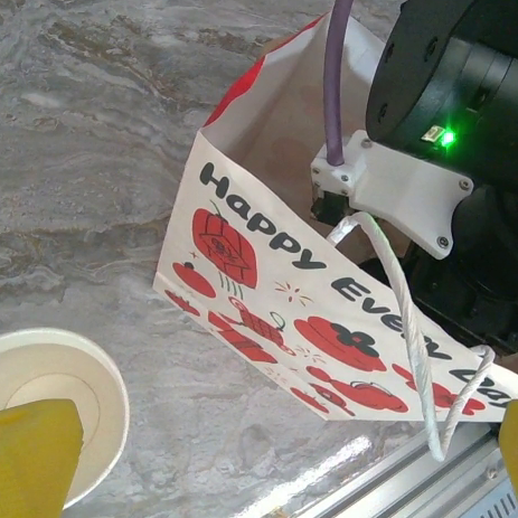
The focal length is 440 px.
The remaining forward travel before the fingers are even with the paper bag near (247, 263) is 6 in.
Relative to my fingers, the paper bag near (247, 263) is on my left.
